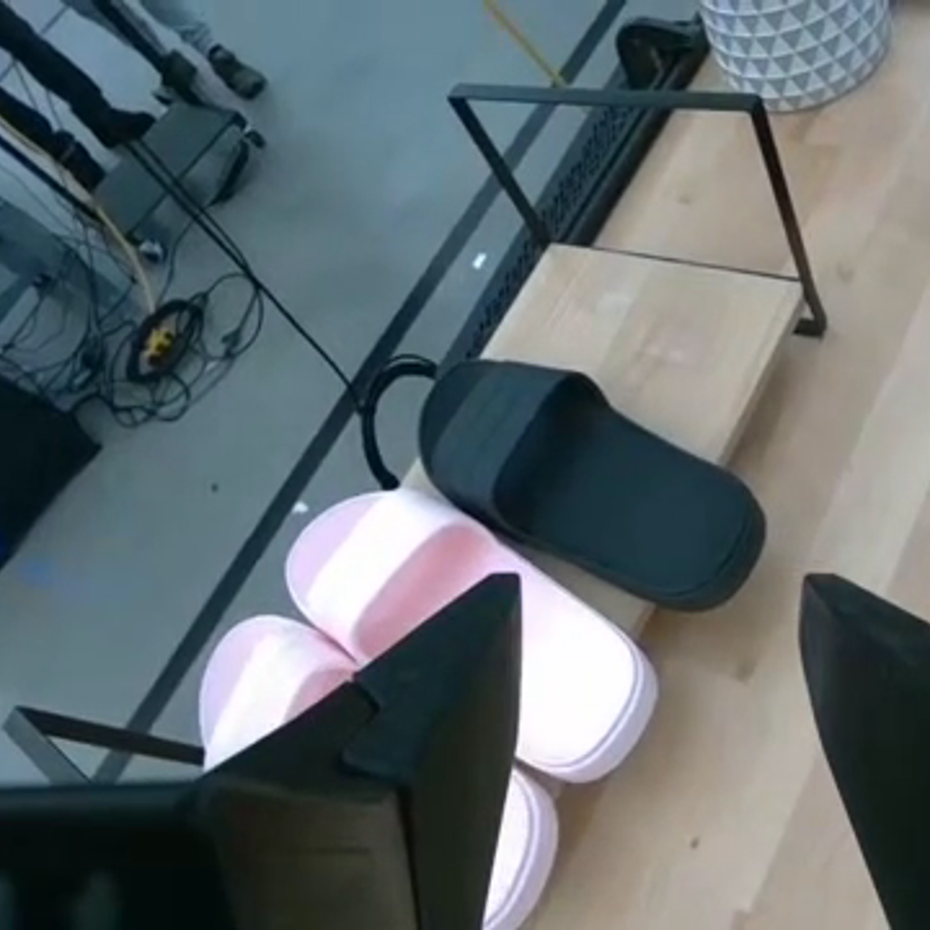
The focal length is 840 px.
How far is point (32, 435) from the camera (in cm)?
218.5
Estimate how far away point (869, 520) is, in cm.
46.2
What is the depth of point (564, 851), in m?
0.441
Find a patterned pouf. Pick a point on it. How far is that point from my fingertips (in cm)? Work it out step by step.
Where the fingertips would meet: at (670, 618), depth ≈ 11.0 cm
Patterned pouf: at (796, 47), depth ≈ 58.2 cm
Ahead = object depth - fingertip depth = 58.2 - 11.0 = 47.2 cm
Right of the fingertips ≈ 13.3 cm
Down from the fingertips ≈ -31.6 cm
Total distance = sqrt(ahead^2 + right^2 + down^2) = sqrt(47.2^2 + 13.3^2 + (-31.6)^2) = 58.3 cm
